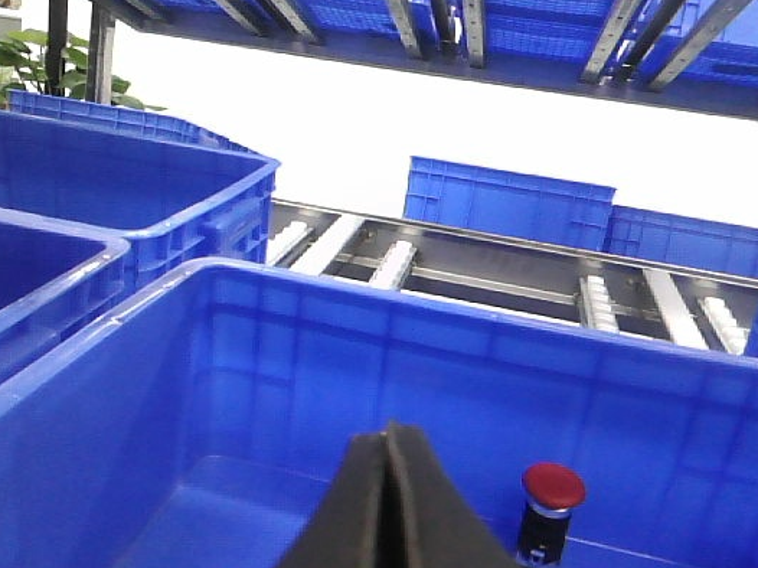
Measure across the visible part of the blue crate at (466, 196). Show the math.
Actual span ≈ 32.1 cm
Opposite edges: (408, 187), (607, 219)
Apparent span = sqrt((607 - 408)^2 + (219 - 187)^2) = 202 px
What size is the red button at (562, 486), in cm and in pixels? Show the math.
Actual span ≈ 3.6 cm
Opposite edges: (525, 486), (584, 486)
Apparent span = 584 - 525 = 59 px
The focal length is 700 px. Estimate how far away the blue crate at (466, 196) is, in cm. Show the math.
Distance from the camera = focal length * actual span / apparent span = 700 * 32.1 / 202 = 111.2 cm
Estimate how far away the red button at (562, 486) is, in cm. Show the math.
Distance from the camera = focal length * actual span / apparent span = 700 * 3.6 / 59 = 42.7 cm
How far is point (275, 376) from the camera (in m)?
0.489
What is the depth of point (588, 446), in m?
0.459
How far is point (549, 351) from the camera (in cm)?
44.1
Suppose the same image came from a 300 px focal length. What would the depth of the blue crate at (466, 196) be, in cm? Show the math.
Distance from the camera = focal length * actual span / apparent span = 300 * 32.1 / 202 = 47.7 cm
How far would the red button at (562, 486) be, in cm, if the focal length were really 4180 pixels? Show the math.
Distance from the camera = focal length * actual span / apparent span = 4180 * 3.6 / 59 = 255.1 cm
